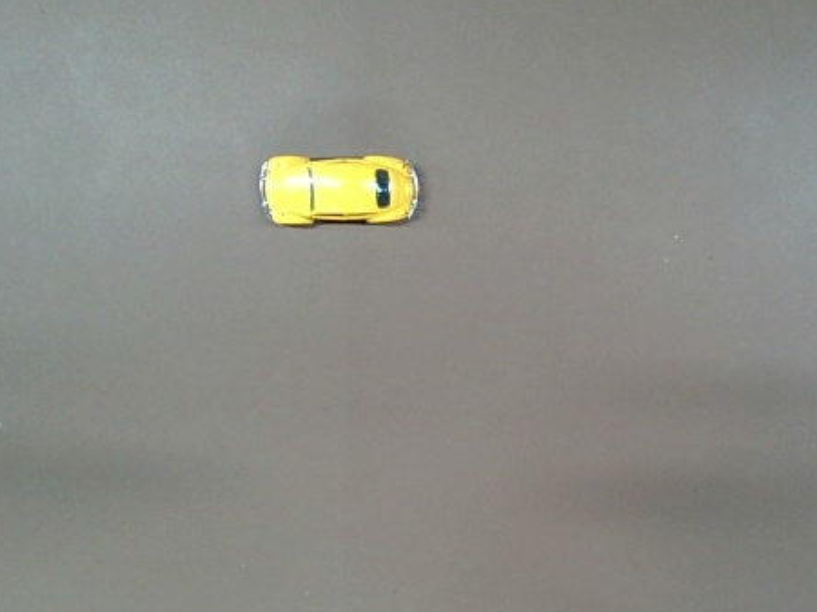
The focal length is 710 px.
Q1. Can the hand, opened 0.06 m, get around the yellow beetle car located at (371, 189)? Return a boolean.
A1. True

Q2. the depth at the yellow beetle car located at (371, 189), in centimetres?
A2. Approximately 48.5 cm.

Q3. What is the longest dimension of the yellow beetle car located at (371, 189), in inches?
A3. Approximately 4.4 in.

